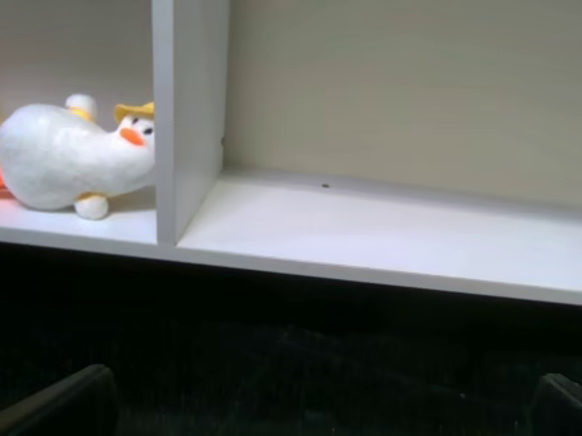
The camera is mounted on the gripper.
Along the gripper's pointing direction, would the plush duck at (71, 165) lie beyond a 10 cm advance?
yes
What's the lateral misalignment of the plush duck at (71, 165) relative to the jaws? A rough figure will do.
0.18 m left
